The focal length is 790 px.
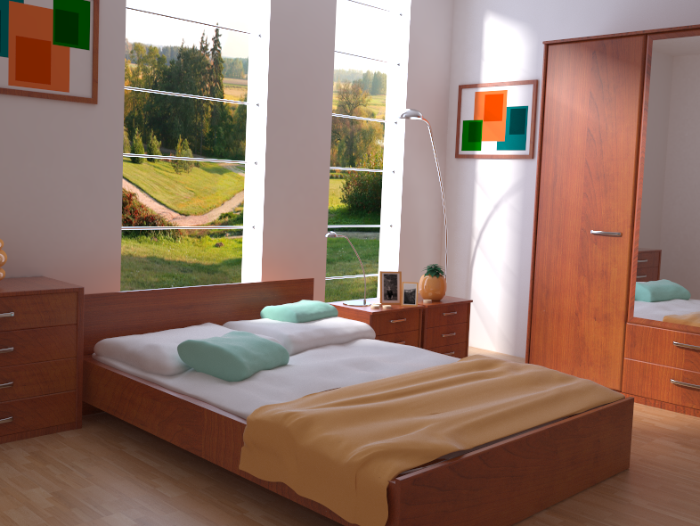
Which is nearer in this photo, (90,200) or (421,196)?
(90,200)

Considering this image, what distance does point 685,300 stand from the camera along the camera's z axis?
404 centimetres

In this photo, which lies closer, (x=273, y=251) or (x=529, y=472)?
(x=529, y=472)

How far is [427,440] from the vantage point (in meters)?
2.45

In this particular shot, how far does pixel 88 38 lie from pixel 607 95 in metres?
2.72

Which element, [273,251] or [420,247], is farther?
[420,247]

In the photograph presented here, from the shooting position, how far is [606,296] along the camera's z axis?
436cm

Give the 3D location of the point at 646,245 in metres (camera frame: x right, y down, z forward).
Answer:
(1.58, -0.09, 4.18)

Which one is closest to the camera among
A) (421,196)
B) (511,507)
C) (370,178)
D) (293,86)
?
(511,507)

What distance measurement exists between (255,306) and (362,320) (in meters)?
0.59

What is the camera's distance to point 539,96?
513cm

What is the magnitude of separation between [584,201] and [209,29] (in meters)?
3.59

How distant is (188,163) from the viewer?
652 centimetres

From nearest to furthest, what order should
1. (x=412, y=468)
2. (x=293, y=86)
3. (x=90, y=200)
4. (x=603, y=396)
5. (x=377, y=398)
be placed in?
(x=412, y=468), (x=377, y=398), (x=603, y=396), (x=90, y=200), (x=293, y=86)

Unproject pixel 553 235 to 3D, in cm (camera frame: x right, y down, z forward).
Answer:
(119, -16, 458)

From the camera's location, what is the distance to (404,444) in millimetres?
2396

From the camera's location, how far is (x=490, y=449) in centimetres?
250

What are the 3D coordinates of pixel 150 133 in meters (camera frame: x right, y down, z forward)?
(-1.59, -1.03, 6.30)

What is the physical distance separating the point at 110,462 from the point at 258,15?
2.67 metres

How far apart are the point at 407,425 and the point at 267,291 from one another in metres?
1.88

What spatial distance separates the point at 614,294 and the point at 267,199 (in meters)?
2.03

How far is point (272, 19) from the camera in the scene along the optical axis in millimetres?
4492

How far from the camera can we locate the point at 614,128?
14.1ft
